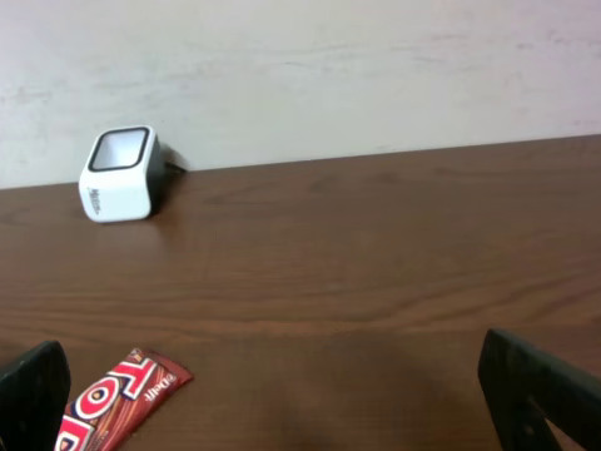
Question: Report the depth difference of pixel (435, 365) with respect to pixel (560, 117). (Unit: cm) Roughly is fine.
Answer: -27 cm

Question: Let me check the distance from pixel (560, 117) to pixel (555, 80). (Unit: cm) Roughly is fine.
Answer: 5 cm

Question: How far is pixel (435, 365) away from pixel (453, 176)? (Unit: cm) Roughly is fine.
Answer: 29 cm

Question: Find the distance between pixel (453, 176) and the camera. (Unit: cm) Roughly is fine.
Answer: 51 cm

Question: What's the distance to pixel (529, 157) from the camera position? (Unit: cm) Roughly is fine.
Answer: 53 cm

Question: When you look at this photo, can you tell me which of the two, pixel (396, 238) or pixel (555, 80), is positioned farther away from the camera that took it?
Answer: pixel (555, 80)

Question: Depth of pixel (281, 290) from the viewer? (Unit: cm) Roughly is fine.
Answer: 36 cm

